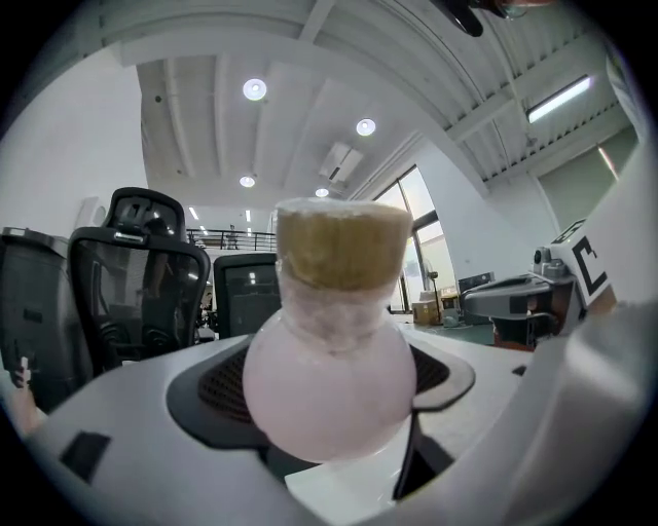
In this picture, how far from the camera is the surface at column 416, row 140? 3.34 meters.
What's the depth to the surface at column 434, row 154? 3.20 meters.
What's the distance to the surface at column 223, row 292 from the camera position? 0.44 meters.
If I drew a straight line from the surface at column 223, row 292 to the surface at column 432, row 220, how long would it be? 4.76 meters.
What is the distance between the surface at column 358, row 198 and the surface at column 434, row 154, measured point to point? 3.36 meters.
